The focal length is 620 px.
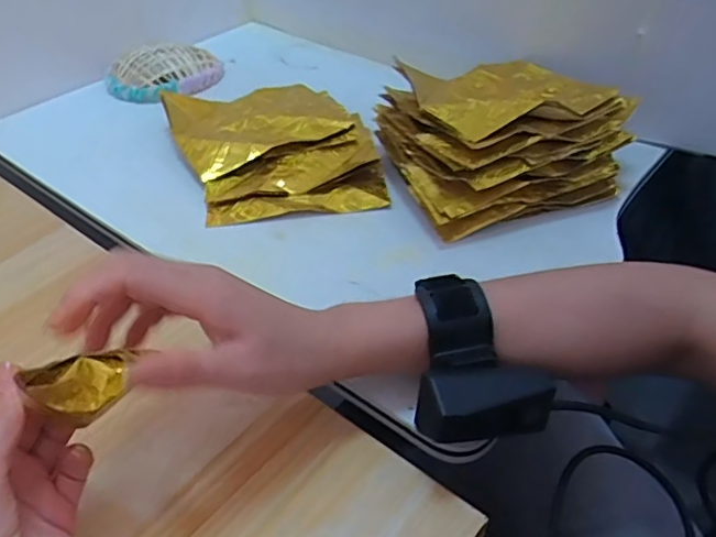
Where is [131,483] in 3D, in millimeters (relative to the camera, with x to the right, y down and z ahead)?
(-123, 117, 335)

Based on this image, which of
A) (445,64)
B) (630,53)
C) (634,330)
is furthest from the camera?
(445,64)

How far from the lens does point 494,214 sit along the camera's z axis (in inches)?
18.01

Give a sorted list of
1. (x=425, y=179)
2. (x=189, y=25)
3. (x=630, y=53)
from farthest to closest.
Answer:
(x=189, y=25) → (x=630, y=53) → (x=425, y=179)

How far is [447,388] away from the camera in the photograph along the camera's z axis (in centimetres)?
30.2

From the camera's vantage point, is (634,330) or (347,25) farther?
(347,25)

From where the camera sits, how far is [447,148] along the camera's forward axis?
18.22 inches

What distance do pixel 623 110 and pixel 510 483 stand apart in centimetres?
30.4

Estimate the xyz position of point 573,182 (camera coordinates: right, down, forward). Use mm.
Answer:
(164, -66, 469)

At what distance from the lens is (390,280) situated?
1.423 ft

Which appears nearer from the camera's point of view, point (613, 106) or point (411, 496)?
point (411, 496)

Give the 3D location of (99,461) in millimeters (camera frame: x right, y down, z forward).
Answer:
(-139, 104, 331)

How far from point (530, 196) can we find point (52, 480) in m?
0.357

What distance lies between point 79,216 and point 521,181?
14.11 inches

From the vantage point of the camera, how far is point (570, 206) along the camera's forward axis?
48.0 cm

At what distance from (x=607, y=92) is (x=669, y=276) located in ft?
0.657

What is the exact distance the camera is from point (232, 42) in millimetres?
773

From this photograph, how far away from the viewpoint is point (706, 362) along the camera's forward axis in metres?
0.340

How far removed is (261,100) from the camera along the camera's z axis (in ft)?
2.061

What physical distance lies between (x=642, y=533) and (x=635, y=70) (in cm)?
39.6

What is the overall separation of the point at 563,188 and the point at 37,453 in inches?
15.11

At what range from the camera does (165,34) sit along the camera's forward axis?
0.815 metres

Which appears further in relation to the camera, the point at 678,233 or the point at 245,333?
the point at 678,233
